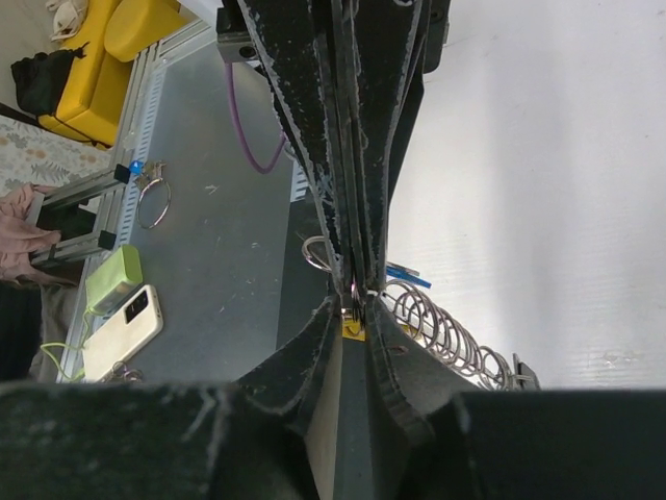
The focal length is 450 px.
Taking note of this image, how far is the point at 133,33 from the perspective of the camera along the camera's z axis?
2.109 m

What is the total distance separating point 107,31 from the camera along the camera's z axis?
227.1 centimetres

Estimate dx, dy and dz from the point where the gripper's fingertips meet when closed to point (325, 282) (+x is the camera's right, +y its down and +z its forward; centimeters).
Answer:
(-1.4, 1.7, 34.1)

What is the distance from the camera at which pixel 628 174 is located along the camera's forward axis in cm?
35.1

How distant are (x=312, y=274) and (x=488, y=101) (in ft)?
0.850

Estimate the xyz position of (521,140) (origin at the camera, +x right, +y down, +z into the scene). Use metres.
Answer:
(0.178, -0.103, 0.412)

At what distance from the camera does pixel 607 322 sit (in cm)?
32.8

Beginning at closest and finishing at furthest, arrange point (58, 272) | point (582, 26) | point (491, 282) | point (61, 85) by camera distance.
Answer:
point (491, 282)
point (582, 26)
point (58, 272)
point (61, 85)

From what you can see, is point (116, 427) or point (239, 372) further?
point (239, 372)

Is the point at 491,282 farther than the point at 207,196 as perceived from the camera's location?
No

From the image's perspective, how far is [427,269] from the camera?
1.402 feet

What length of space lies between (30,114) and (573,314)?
2664 mm

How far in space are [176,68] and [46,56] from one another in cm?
197.1

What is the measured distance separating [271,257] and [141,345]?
0.239 m

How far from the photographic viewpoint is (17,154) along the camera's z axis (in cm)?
219.1

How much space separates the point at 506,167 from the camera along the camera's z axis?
1.356ft

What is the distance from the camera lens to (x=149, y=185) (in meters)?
0.756

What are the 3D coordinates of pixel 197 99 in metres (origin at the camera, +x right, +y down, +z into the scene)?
(-0.225, -0.250, 0.759)

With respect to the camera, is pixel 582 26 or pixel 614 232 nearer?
pixel 614 232

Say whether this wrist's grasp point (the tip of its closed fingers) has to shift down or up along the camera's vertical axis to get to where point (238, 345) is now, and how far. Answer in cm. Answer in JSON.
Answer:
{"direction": "down", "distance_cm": 9.4}

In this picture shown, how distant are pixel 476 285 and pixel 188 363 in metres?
0.374

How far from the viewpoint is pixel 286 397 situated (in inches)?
2.76

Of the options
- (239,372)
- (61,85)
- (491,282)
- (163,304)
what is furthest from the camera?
(61,85)

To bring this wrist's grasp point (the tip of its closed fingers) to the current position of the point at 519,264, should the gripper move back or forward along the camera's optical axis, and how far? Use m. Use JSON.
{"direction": "forward", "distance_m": 0.230}

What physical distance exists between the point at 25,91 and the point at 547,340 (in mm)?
2706

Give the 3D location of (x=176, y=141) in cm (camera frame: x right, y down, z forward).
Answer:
(-25.7, -17.9, 75.4)

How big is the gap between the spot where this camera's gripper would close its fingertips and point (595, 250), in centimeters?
28.6
